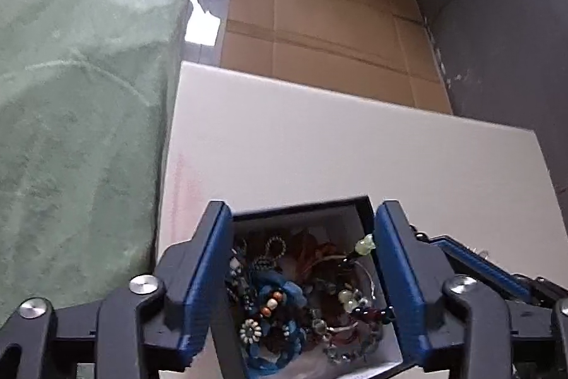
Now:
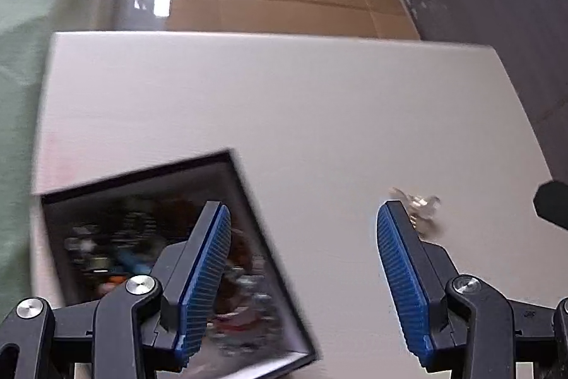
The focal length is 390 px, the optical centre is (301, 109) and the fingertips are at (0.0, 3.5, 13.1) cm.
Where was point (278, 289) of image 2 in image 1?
[389, 309]
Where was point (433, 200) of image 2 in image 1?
[483, 253]
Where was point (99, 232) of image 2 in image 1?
[244, 253]
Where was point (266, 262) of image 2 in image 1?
[377, 287]
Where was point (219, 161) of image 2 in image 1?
[352, 205]
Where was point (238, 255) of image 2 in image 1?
[350, 279]
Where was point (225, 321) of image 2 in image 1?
[336, 334]
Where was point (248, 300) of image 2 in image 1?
[356, 317]
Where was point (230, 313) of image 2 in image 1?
[341, 328]
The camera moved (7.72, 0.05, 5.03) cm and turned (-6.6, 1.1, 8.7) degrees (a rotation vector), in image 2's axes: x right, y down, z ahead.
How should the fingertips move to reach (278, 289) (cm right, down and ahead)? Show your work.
Match in image 1: (389, 309)
Lens distortion: too large to triangulate
Depth ≈ 17.2 cm
Right of the camera ≈ -1.1 cm
Down from the camera ≈ 8.6 cm
Offset = (right, down, depth) - fingertips = (-1.1, 8.6, 17.2) - (0.0, 3.5, 13.1) = (-1.1, 5.1, 4.1) cm
Between the fingers? no
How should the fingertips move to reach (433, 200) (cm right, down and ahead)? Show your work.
Match in image 1: (483, 253)
Lens distortion: too large to triangulate
Depth ≈ 27.6 cm
Right of the camera ≈ 9.9 cm
Down from the camera ≈ 6.8 cm
Offset = (right, down, depth) - fingertips = (9.9, 6.8, 27.6) - (0.0, 3.5, 13.1) = (9.9, 3.3, 14.5) cm
Between the fingers? no
